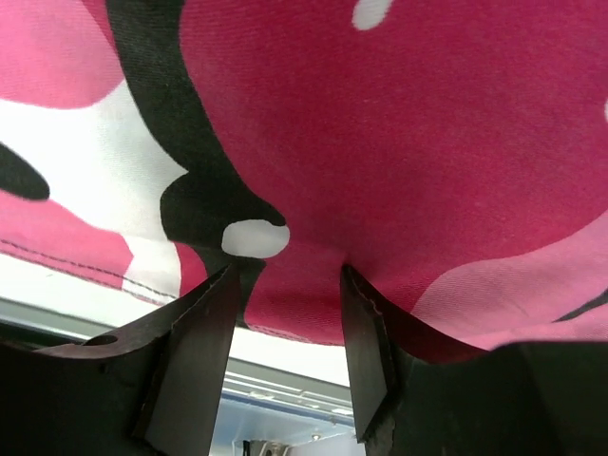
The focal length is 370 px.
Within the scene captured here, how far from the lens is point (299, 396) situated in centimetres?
30.2

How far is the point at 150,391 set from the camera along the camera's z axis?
0.217 feet

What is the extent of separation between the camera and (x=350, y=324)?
12.0 centimetres

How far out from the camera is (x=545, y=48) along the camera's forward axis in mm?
74

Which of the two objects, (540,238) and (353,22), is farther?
(540,238)

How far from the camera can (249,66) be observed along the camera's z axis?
84 mm

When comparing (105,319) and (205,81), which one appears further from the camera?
(105,319)

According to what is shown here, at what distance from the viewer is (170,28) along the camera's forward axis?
0.08 m

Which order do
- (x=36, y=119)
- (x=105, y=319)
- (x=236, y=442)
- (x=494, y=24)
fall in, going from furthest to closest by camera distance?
1. (x=236, y=442)
2. (x=105, y=319)
3. (x=36, y=119)
4. (x=494, y=24)

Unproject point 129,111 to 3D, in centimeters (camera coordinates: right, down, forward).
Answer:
(-4.6, -3.2, 9.6)

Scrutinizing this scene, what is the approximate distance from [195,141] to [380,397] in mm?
79

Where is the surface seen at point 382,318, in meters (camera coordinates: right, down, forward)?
(0.019, 0.021, 0.090)

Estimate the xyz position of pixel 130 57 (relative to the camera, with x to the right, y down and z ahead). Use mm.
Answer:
(-40, -41, 85)

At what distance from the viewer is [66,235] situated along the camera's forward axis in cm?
14.3

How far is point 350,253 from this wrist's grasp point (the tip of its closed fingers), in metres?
0.03

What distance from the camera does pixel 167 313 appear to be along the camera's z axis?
0.307 feet

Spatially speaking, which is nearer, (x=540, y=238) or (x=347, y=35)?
(x=347, y=35)

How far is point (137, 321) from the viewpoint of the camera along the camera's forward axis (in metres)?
0.09

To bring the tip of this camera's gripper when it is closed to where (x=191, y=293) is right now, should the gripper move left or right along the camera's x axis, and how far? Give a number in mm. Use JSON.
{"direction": "left", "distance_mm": 27}

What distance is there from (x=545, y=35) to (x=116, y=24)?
88mm

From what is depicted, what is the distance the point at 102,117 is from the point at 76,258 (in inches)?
3.25

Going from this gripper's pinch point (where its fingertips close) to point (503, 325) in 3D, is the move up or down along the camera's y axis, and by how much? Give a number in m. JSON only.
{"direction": "down", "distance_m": 0.023}

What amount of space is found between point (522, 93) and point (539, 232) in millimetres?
51

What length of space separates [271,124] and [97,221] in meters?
0.08

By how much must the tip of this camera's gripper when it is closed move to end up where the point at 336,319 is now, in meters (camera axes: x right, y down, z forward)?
(0.021, 0.024, 0.024)

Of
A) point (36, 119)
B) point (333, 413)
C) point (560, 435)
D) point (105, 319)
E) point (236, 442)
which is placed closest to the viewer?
point (560, 435)

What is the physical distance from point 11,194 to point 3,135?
0.092ft
